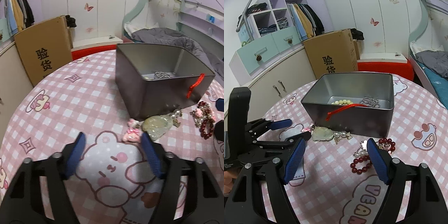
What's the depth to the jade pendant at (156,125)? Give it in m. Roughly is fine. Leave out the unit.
0.13
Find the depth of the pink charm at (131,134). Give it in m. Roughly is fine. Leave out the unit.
0.13
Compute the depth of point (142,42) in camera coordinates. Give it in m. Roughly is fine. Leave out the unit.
1.06
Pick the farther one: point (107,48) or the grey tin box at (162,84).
point (107,48)
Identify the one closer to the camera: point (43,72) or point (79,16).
point (43,72)
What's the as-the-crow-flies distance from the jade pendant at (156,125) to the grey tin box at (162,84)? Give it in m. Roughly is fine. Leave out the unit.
0.06
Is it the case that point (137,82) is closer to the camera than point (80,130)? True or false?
True
